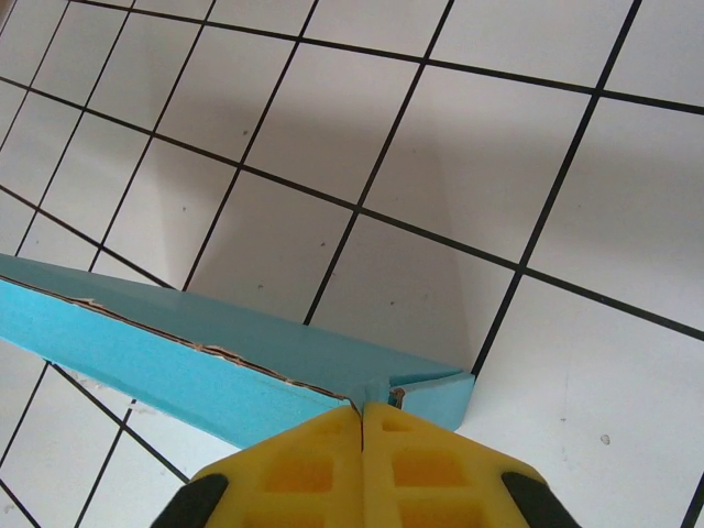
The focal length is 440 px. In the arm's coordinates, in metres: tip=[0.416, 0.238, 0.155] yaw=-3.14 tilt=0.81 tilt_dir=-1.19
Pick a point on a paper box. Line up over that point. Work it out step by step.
Paper box: at (240, 373)
Going straight down, the gripper lands at: (460, 406)
Error right in the image ≈ -0.023 m
Error up in the image ≈ 0.012 m
Image right, in the arm's axes = (cos(yaw), sin(yaw)) = (cos(-3.14), sin(-3.14)) = (-1.000, -0.002)
Image up, in the arm's axes = (-sin(yaw), cos(yaw)) = (0.002, -1.000)
Move = error right × image right + error up × image up = -0.023 × (-1.000, -0.002) + 0.012 × (0.002, -1.000) = (0.023, -0.012) m
Target = tip + move = (0.416, 0.238) + (0.023, -0.012) = (0.439, 0.226) m
Length of the move = √(0.023² + (-0.012)²) = 0.026 m
Lined up already (within 0.02 m)? 0.026 ≥ 0.02, so no
